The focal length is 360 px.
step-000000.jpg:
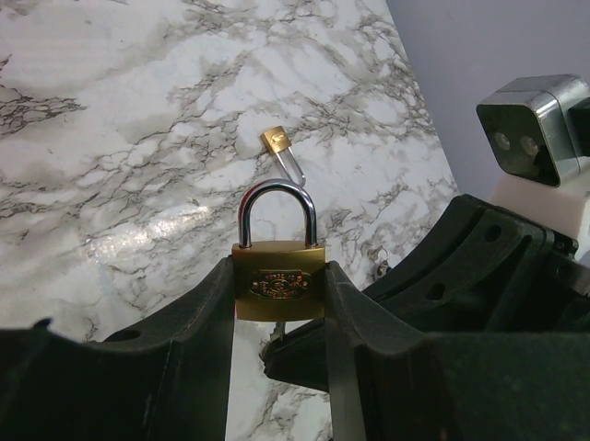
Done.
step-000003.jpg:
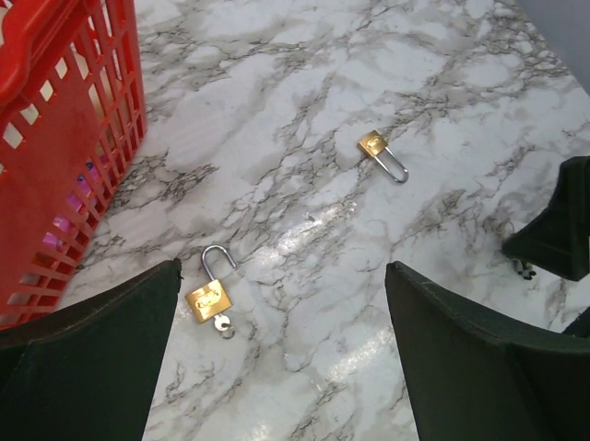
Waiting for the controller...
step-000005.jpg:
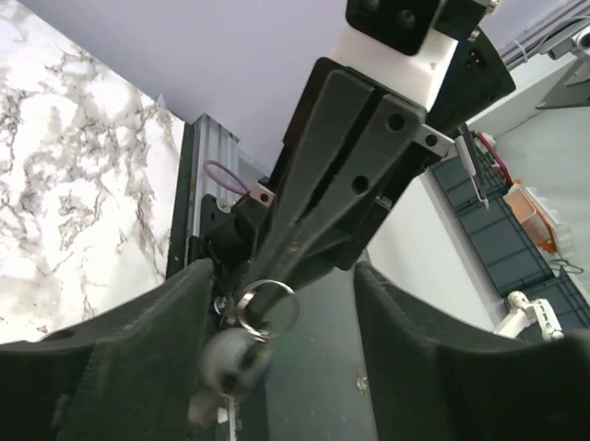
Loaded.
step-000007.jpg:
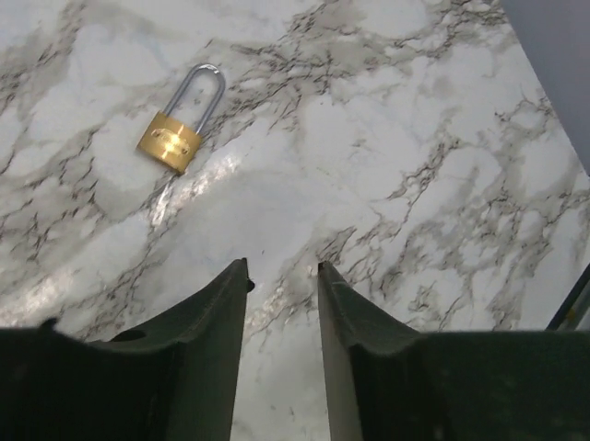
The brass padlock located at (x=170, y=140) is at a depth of 8.4 inches.
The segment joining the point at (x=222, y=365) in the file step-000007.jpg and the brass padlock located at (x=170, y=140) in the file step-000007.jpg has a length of 6.1 inches.
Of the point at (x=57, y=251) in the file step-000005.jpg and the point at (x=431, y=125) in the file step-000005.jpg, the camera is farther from the point at (x=57, y=251) in the file step-000005.jpg.
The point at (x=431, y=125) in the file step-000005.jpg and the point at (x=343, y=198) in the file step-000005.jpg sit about 4.3 inches from each other.
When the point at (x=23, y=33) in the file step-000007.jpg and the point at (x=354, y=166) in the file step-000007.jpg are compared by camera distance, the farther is the point at (x=354, y=166) in the file step-000007.jpg.
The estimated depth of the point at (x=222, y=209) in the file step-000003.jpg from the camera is 15.3 inches.
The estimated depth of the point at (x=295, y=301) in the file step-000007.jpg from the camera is 9.7 inches.
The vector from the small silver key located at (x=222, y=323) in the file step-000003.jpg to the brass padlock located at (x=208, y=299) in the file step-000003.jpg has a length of 1.1 inches.
